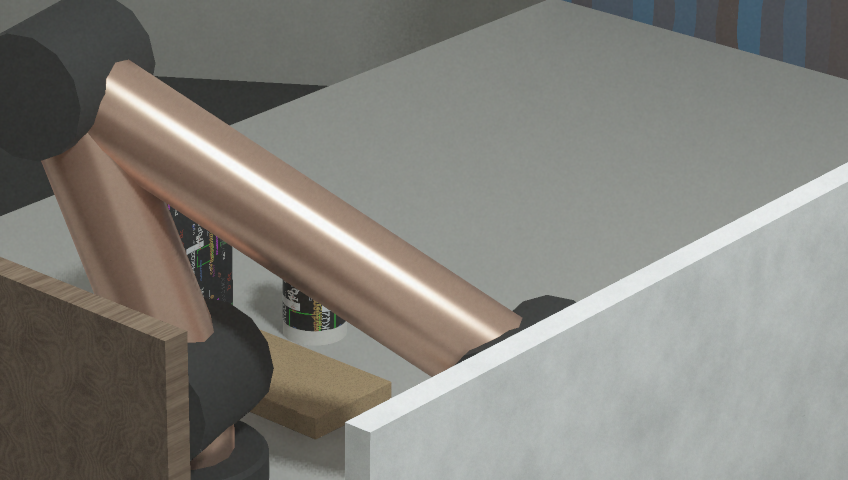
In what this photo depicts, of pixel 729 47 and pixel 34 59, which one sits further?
pixel 729 47

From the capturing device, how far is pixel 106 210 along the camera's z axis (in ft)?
8.100

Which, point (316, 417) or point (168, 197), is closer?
point (168, 197)

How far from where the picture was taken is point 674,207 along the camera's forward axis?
315.6 cm

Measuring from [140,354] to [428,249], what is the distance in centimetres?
116.3

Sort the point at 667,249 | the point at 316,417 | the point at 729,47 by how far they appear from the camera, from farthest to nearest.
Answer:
the point at 729,47
the point at 667,249
the point at 316,417

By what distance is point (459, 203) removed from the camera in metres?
3.159

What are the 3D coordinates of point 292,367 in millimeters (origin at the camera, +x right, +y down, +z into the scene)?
(-121, 117, 2748)

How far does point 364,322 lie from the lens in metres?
2.468

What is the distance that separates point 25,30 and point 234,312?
0.313 meters

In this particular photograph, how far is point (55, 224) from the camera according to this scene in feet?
10.157

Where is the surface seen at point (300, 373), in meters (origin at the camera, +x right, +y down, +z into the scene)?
(-0.113, 0.122, 2.737)

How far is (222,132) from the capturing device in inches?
97.00

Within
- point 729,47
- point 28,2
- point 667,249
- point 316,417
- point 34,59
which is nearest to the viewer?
point 34,59

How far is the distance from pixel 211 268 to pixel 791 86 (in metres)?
0.934

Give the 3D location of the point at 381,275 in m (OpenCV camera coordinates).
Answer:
(-0.035, 0.029, 2.453)

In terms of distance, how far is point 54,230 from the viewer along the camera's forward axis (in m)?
3.082

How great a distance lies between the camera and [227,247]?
2.846m

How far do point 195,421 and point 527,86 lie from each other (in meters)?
1.099

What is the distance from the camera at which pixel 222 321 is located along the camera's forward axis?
254.5cm

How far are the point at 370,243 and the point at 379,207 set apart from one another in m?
0.688

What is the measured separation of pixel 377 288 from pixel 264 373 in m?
0.164
